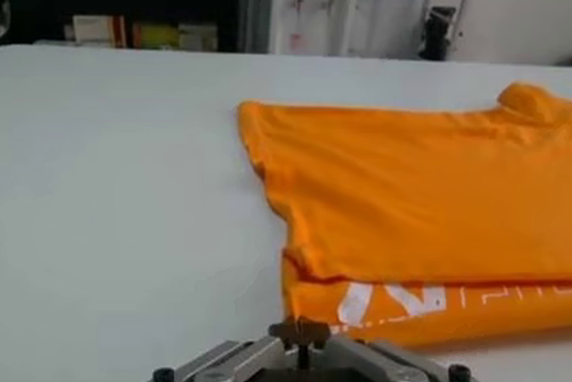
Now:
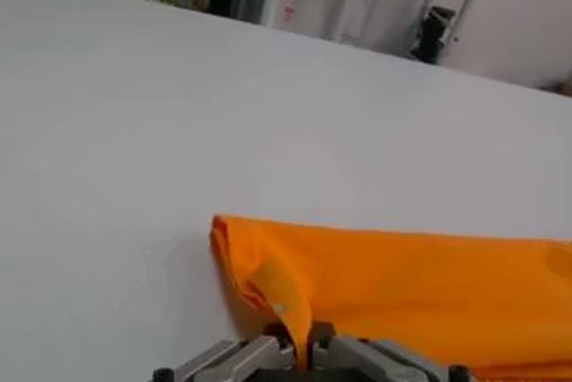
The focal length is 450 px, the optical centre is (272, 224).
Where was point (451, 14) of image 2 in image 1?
[452, 11]
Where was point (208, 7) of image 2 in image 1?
[217, 47]
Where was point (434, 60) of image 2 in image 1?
[442, 57]
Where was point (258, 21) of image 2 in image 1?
[266, 50]
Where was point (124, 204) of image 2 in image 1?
[190, 223]
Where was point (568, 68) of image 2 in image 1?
out of view
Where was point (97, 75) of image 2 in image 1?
[143, 120]
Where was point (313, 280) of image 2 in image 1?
[366, 262]
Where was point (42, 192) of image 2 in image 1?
[121, 222]
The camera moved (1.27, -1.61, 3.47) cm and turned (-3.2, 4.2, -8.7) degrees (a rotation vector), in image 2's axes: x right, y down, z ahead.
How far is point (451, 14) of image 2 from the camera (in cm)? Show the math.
Same point in image 1: (452, 11)
Lens distortion: small
Without the rotation = (452, 11) rotated by (3.2, -4.2, 8.7) degrees = (451, 14)
Shift in x = 451 - 451 = 0 px, too small to triangulate
Estimated depth: about 176.9 cm
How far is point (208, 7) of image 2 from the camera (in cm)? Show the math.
Same point in image 1: (217, 47)
Lens distortion: small
Without the rotation = (217, 47) rotated by (3.2, -4.2, 8.7) degrees = (212, 6)
Shift in x = 212 - 208 = 4 px, too small to triangulate
Estimated depth: about 165.9 cm
